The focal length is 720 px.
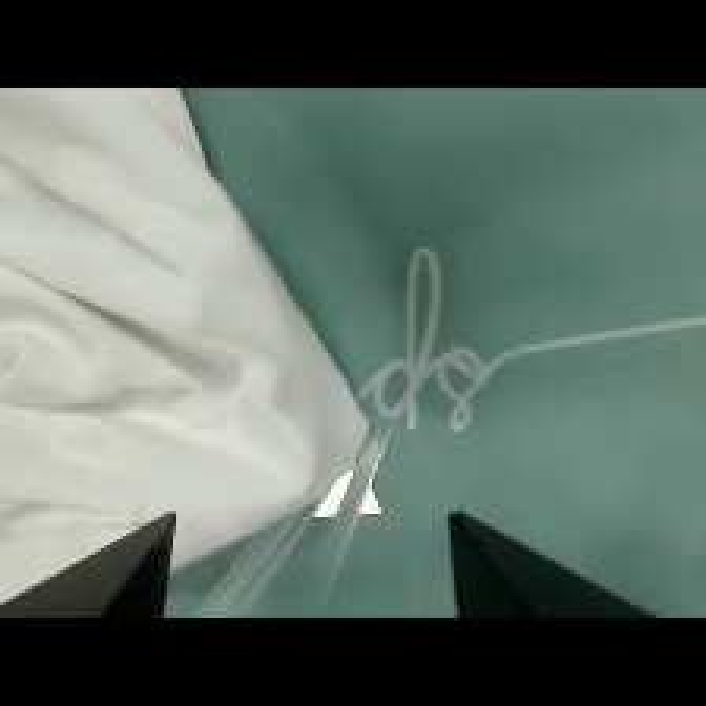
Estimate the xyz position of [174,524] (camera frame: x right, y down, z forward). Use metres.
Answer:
(-0.035, 0.035, 0.190)

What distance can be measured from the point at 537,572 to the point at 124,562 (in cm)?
8.9

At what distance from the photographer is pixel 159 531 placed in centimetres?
17.9

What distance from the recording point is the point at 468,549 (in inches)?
7.00

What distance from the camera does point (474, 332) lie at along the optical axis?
187 mm

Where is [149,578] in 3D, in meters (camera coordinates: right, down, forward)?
(-0.037, 0.044, 0.170)

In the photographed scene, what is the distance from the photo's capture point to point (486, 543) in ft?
0.560

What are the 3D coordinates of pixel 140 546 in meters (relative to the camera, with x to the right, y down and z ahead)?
(-0.039, 0.036, 0.167)

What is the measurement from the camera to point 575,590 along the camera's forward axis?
0.143 meters

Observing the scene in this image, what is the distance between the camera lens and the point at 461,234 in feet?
0.571

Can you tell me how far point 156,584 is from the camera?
0.175 meters

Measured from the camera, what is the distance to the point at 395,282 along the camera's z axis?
18.9 cm

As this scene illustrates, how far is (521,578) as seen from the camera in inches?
5.95
